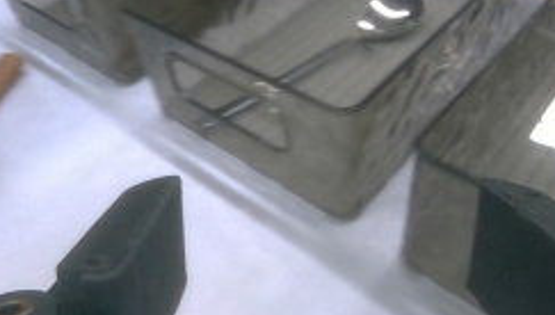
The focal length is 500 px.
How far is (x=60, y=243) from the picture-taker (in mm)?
258

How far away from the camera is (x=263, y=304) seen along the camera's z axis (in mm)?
224

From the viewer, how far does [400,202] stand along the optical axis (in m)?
0.26

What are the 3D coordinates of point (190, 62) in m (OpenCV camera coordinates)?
(-0.043, -0.047, 0.247)

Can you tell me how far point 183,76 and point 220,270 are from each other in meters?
0.10

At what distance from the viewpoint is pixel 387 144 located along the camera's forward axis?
23.9 centimetres

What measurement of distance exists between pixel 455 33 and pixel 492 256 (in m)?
0.17

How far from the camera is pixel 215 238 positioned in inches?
9.92

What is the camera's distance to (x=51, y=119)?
0.33 meters

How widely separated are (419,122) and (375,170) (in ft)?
0.13

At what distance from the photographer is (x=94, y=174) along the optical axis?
0.29m

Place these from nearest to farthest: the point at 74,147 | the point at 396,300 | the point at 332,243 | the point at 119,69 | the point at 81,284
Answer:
the point at 81,284, the point at 396,300, the point at 332,243, the point at 74,147, the point at 119,69

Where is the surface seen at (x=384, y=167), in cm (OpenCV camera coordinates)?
(5.4, 0.5, 25.0)

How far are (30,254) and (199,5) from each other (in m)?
0.17

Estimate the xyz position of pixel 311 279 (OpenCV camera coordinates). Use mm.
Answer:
(16, 57, 231)

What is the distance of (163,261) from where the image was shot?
0.275 feet

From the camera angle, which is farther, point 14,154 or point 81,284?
point 14,154

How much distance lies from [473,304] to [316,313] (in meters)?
0.07

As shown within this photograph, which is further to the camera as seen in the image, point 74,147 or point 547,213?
point 74,147

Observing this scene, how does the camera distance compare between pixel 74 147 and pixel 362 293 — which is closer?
pixel 362 293

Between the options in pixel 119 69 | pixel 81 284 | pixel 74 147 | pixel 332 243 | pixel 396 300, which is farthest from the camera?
pixel 119 69

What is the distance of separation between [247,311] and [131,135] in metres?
0.14

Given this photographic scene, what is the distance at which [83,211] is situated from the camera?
10.70 inches
